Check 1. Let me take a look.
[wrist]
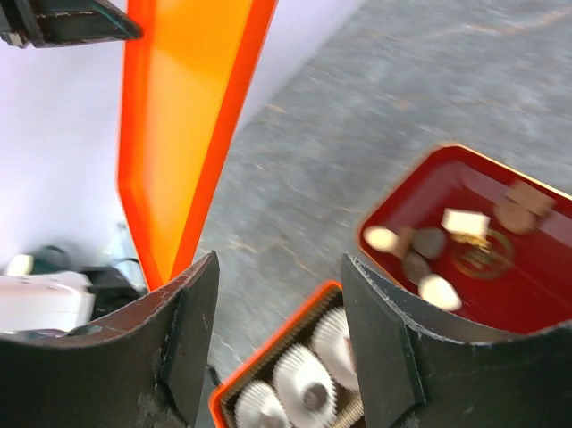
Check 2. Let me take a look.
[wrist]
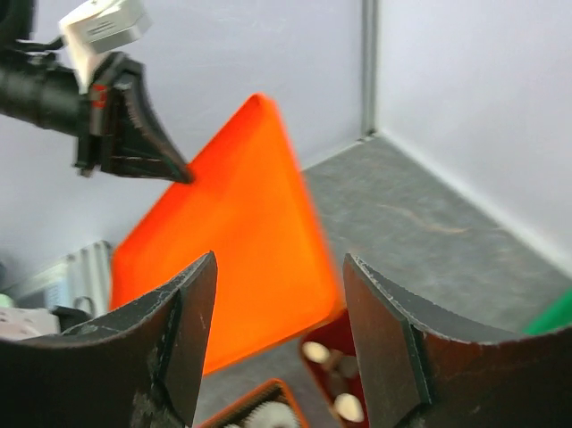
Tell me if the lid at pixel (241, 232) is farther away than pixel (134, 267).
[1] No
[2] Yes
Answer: 1
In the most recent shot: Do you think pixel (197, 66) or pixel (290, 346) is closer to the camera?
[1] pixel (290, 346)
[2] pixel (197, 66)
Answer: 1
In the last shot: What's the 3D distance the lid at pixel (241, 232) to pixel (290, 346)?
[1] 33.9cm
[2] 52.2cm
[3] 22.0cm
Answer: 1
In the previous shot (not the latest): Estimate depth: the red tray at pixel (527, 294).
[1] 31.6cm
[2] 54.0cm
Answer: 1
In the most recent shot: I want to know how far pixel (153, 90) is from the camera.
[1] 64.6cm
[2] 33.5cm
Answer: 1
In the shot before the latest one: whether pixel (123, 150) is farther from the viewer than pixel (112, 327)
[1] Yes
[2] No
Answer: 1
